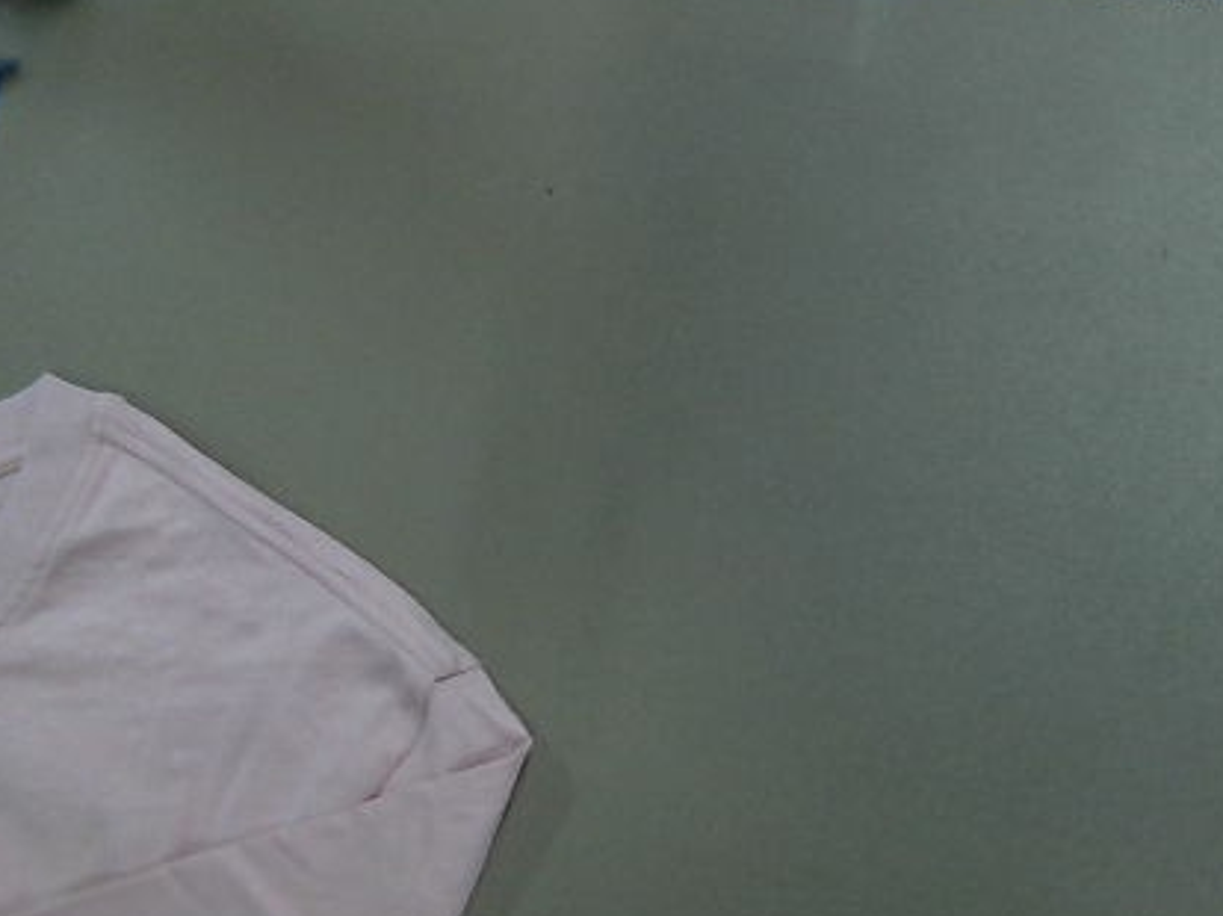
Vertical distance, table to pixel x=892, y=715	0.0 centimetres
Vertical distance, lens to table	33.1 centimetres
